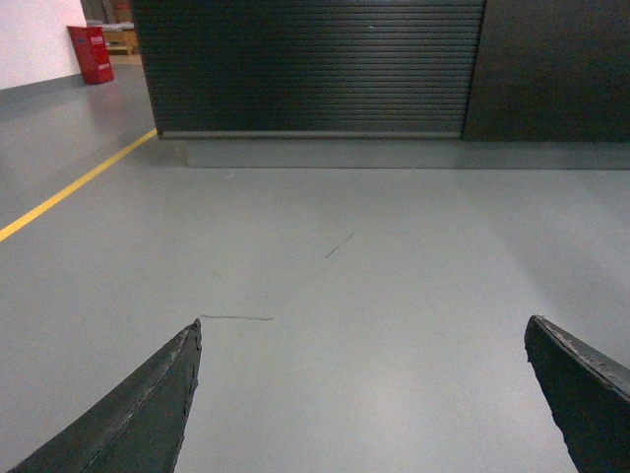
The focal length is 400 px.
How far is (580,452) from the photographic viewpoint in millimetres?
79

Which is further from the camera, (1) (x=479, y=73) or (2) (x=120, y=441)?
(1) (x=479, y=73)

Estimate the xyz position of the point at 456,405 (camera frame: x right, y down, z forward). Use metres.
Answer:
(0.258, 0.308, 0.765)

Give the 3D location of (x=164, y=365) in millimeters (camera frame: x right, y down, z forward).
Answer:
(-32, 25, 82)

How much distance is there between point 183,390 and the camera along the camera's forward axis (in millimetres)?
88

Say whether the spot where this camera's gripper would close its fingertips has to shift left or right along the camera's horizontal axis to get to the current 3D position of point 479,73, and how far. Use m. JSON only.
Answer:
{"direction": "right", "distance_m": 0.617}

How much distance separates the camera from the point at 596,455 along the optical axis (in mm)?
75

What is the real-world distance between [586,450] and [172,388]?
0.273 feet

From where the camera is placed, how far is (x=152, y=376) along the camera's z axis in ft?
0.26

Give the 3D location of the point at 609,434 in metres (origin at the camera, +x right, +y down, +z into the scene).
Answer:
(0.052, 0.034, 0.072)

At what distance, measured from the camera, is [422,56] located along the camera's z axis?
61.83 inches

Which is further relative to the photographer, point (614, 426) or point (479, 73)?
point (479, 73)

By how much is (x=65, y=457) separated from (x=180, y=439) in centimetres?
2.9

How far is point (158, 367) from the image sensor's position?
0.266ft

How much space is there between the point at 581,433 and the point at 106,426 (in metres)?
0.09

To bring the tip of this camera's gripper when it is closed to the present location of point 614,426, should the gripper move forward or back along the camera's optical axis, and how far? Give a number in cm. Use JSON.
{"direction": "back", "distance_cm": 3.1}

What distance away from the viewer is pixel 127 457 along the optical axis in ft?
0.23

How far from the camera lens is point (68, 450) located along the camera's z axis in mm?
63

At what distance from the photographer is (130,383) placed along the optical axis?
0.08m

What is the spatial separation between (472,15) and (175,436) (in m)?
1.80

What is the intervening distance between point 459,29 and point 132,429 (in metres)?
1.79

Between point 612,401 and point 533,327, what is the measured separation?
31mm

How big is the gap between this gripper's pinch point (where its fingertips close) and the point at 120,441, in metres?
0.06
